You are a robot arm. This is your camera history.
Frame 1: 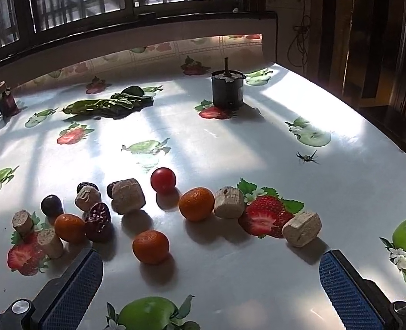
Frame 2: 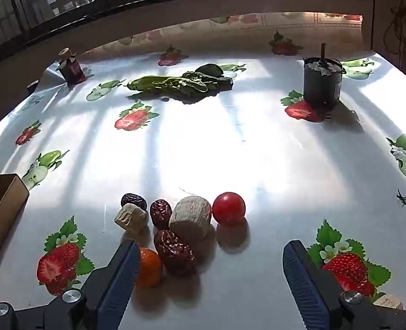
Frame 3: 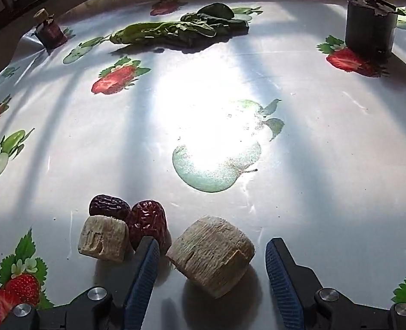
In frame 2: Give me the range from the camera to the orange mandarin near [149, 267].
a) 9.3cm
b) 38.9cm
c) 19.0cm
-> c
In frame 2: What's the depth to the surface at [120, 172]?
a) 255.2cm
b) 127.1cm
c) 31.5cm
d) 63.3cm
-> c
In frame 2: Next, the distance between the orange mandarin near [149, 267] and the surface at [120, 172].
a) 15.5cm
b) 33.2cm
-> a
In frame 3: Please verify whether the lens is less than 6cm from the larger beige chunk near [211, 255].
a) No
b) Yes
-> a
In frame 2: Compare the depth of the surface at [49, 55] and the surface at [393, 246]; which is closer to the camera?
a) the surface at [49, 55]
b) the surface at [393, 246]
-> b
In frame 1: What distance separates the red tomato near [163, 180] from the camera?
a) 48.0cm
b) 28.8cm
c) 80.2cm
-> b
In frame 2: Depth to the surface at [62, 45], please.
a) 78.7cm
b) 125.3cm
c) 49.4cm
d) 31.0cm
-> b
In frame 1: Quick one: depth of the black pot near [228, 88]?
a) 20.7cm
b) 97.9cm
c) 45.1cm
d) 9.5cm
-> c
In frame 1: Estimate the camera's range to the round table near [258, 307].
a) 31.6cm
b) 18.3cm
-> b
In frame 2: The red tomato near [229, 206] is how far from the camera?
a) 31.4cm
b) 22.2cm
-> b
